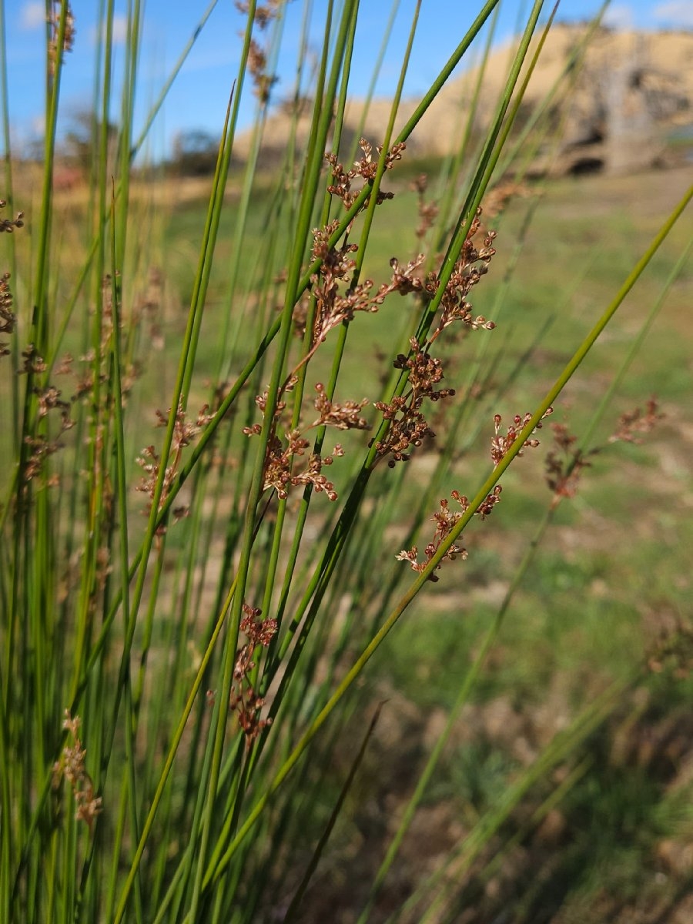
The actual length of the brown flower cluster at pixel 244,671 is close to 45 millimeters.
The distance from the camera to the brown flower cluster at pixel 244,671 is 371 millimeters.
